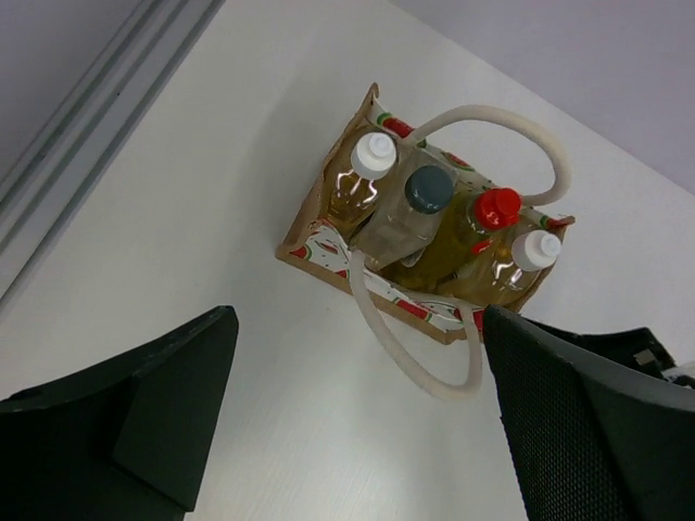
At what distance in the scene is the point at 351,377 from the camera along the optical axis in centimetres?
45.5

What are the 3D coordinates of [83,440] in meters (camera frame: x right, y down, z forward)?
(-0.045, 0.030, 0.069)

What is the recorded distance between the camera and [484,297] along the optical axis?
363 mm

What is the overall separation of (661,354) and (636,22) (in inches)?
14.65

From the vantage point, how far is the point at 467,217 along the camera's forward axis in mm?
325

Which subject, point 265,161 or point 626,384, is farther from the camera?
point 265,161

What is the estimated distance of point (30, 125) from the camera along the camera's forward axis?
0.434 meters

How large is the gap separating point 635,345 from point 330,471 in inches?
12.19

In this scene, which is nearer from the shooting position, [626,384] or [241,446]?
[626,384]

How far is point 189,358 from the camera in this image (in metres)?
0.111

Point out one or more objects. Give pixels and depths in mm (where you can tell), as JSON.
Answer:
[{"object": "bag", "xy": [321, 228], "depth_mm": 339}, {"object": "white-capped amber bottle", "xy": [374, 156], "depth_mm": 302}, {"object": "red-capped yellow-green bottle", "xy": [496, 206], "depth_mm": 300}, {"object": "dark-capped clear bottle", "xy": [429, 187]}]

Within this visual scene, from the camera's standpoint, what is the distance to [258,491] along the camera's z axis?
16.33 inches

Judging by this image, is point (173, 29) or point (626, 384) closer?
point (626, 384)

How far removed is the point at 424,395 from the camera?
470 millimetres

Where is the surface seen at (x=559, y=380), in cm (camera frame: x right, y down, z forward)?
(4.5, 2.6, 9.1)

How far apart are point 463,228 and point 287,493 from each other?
31.2 cm

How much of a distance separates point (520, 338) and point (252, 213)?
38.6 cm

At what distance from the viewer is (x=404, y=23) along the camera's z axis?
1.795 ft
